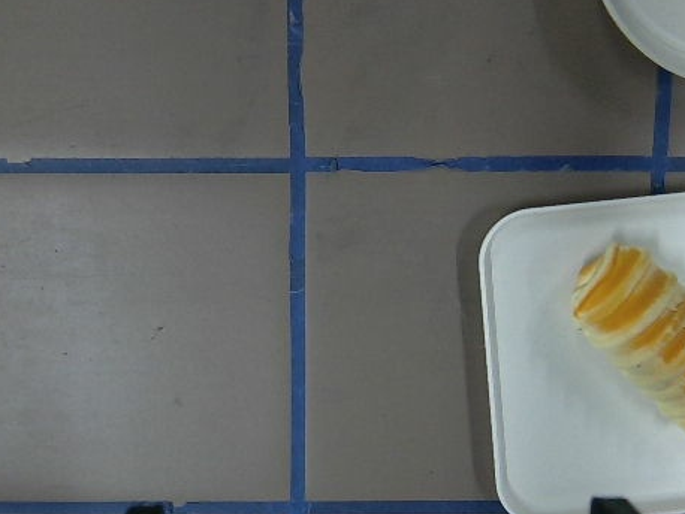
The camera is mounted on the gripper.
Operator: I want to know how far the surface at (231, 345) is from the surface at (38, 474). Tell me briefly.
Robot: roughly 16.4 cm
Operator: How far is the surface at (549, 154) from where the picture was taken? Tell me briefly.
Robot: Somewhere near 46.2 cm.
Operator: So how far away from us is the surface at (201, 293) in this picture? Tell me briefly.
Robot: The depth is 46.6 cm.
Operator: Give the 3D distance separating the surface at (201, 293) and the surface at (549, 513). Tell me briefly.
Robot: About 28.6 cm.
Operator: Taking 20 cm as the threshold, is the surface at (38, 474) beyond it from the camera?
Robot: yes
